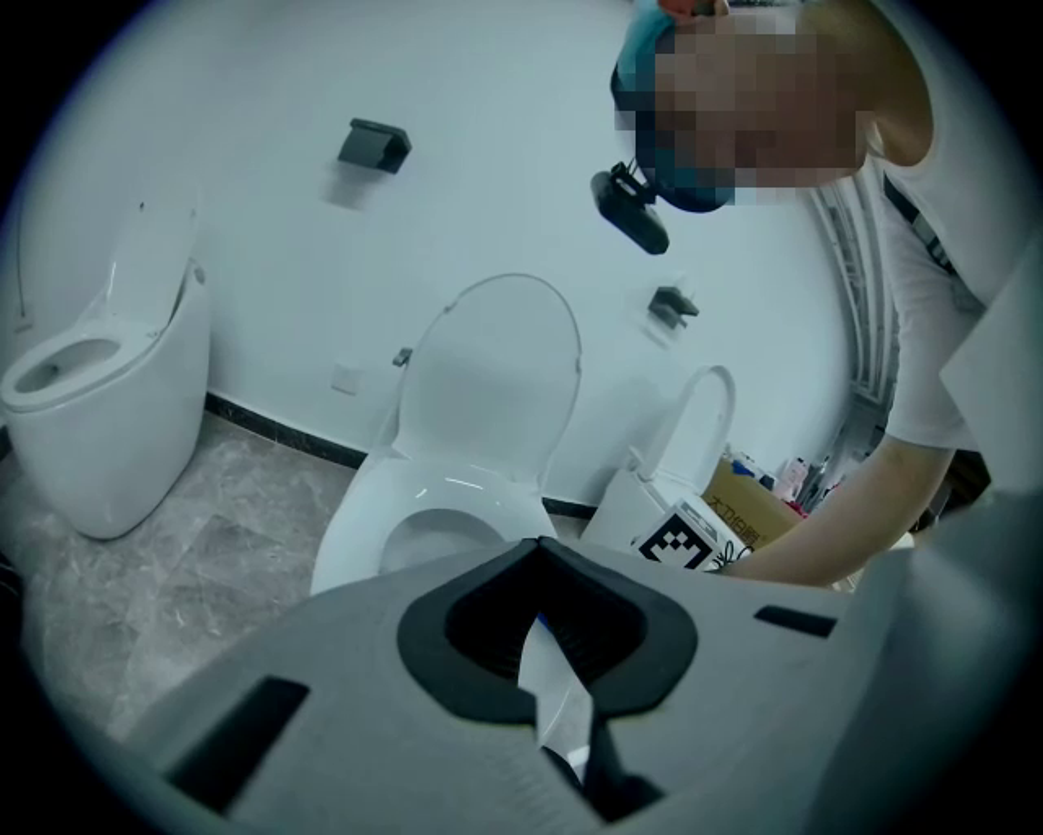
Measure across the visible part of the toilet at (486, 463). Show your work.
True span: about 34.5 cm
Opposite edges: (390, 419), (541, 489)
Apparent span = sqrt((541 - 390)^2 + (489 - 419)^2) = 166 px
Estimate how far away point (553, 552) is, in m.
0.090
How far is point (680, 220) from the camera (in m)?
0.698
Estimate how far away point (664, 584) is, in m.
0.064
